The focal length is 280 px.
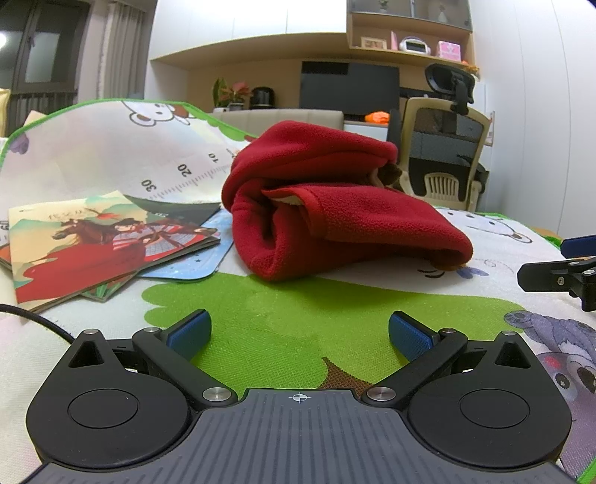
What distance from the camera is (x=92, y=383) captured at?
0.171 ft

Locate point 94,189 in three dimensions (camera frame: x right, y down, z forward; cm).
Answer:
(-36.4, -10.2, 39.2)

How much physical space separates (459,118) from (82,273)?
135.5 cm

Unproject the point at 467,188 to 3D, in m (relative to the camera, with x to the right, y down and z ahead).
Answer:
(0.830, -0.288, 1.181)

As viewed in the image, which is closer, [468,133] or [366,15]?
[468,133]

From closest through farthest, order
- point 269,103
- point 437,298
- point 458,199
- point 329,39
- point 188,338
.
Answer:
point 188,338, point 437,298, point 458,199, point 329,39, point 269,103

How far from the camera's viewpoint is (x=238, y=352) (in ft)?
0.445

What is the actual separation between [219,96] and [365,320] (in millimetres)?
2044

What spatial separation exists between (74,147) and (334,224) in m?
0.525

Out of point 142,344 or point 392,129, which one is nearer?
point 142,344

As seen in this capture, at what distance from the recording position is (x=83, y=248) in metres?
0.221

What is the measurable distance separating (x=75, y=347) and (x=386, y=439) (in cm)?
9.7

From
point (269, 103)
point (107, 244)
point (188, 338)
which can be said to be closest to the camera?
point (188, 338)

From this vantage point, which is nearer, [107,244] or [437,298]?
[437,298]

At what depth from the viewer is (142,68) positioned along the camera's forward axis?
6.921 ft

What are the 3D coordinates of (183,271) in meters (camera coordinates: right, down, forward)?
(-0.096, 0.021, 0.218)

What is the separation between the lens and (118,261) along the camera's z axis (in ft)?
0.691

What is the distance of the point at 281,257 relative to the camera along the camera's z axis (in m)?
0.201

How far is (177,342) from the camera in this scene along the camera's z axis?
0.329ft

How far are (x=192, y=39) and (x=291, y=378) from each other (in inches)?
85.90

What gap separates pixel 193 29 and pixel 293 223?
2.113 meters

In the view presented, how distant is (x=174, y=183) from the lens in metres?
0.523

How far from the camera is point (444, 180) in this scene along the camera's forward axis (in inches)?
46.07
